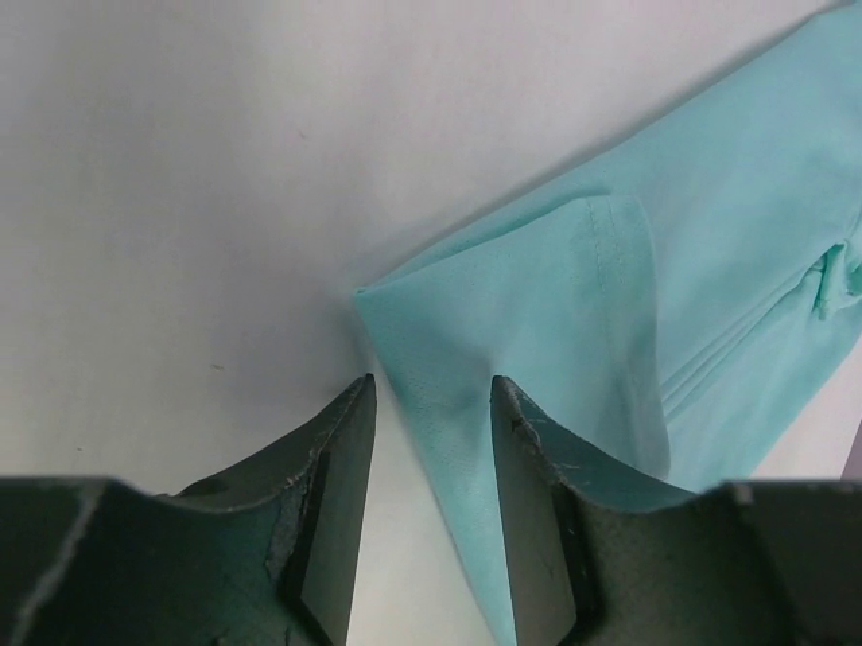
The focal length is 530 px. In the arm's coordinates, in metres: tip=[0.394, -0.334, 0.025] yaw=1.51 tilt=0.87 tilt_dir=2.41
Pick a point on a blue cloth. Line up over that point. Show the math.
Blue cloth: pixel (710, 234)
Where the gripper would land: (412, 380)
Offset right in the picture: about 0.147 m
Offset up in the picture: about 0.035 m
Picture right, in the arm's axes = (cos(yaw), sin(yaw)) = (cos(1.51), sin(1.51)) = (0.061, 0.998)
Picture up, in the arm's axes = (-sin(yaw), cos(yaw)) = (-0.998, 0.061)
Move = offset right * picture right + offset up * picture up = 0.147 * (0.061, 0.998) + 0.035 * (-0.998, 0.061) = (-0.026, 0.149) m
Goal = tip + move = (0.394, -0.334) + (-0.026, 0.149) = (0.368, -0.185) m
Length of the move = sqrt((-0.026)^2 + 0.149^2) = 0.151 m
Lined up to begin with (within 0.02 m)? 0.151 >= 0.02, so no
